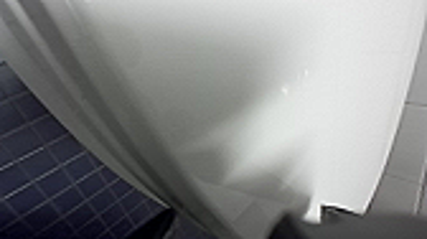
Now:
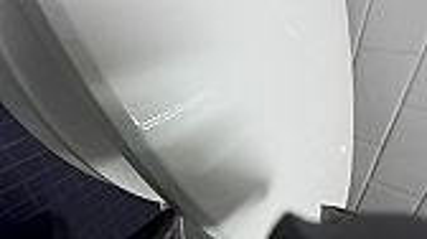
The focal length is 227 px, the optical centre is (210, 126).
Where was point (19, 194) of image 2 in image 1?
[115, 213]
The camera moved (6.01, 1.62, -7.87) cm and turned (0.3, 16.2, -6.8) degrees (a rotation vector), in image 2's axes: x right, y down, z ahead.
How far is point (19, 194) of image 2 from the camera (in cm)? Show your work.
Match in image 1: (115, 213)
Lens distortion: small
Corrected for the turn = (115, 213) rotated by (-0.3, -16.2, 6.8) degrees = (14, 213)
Shift in y = 213 - 194 = 19 px
Pixels from centre = 213 - 126 = 87 px
Depth = (focal length × move down - pixels from centre × move ahead) / shift = (227 × 1.62 - 87 × (-7.87)) / 19 = (367.74 - (-684.69)) / 19 = 1052.43 / 19 = 55.4 cm
